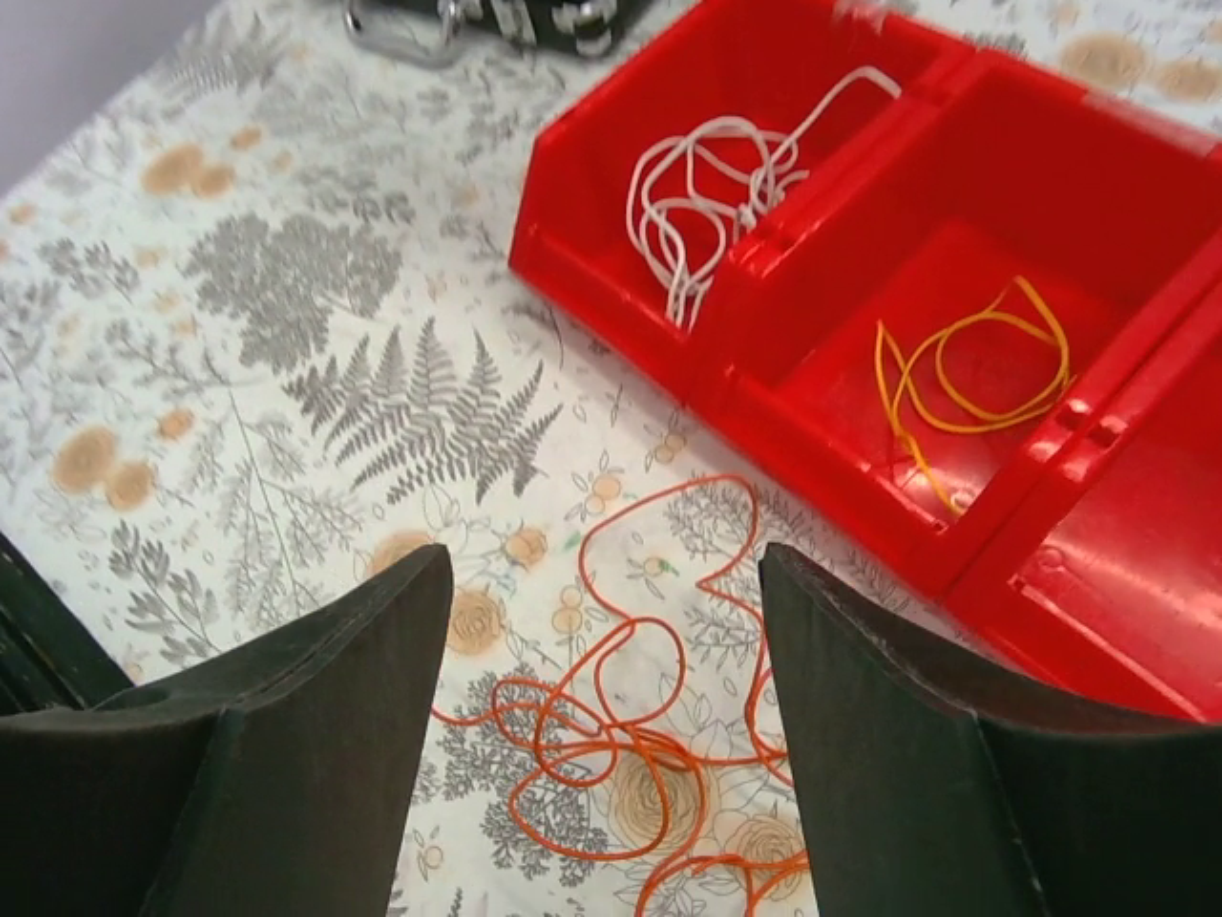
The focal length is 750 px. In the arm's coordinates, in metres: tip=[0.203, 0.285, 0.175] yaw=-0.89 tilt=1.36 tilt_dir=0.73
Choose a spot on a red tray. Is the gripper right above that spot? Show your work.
Red tray: at (995, 172)
Where the gripper would land: (702, 705)
Error right in the image ≈ 0.141 m
Error up in the image ≈ 0.202 m
Image right, in the arm's axes = (cos(yaw), sin(yaw)) = (cos(-0.89), sin(-0.89)) = (0.629, -0.777)
Image up, in the arm's axes = (-sin(yaw), cos(yaw)) = (0.777, 0.629)
Move = error right · image right + error up · image up = 0.141 · (0.629, -0.777) + 0.202 · (0.777, 0.629) = (0.246, 0.018) m
Target = tip + move = (0.203, 0.285) + (0.246, 0.018) = (0.449, 0.303) m
Length of the move = √(0.246² + 0.018²) = 0.247 m
Lined up (within 0.02 m)? 0.247 ≥ 0.02, so no
